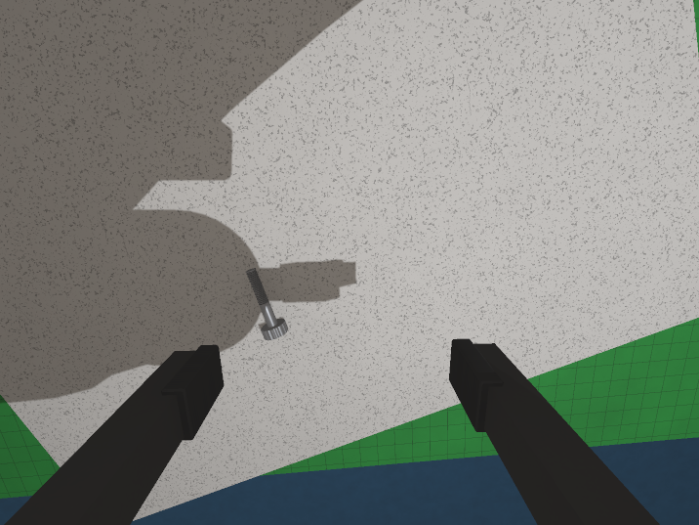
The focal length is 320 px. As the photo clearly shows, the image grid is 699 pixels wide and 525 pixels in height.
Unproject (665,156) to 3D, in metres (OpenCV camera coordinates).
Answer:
(0.228, -0.076, 0.227)

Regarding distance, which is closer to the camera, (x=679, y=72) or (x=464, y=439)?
(x=679, y=72)

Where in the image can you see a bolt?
(272, 323)

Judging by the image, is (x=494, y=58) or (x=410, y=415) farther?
(x=410, y=415)

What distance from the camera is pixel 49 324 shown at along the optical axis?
0.24m

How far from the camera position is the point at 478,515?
150.3 centimetres

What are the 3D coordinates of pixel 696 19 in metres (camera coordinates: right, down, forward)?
(0.228, -0.160, 0.206)

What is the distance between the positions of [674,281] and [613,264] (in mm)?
55

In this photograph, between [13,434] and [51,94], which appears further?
[13,434]

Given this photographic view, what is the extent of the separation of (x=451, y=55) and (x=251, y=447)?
0.34 m

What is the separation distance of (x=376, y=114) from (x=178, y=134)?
13.5 centimetres

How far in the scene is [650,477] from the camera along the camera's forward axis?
147.5 cm

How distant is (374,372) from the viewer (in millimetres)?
264

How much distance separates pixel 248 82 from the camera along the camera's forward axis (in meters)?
0.21

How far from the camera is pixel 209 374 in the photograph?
100 mm

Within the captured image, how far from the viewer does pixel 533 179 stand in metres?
0.23

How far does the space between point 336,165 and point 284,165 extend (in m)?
0.04

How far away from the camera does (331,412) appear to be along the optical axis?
27.3 centimetres
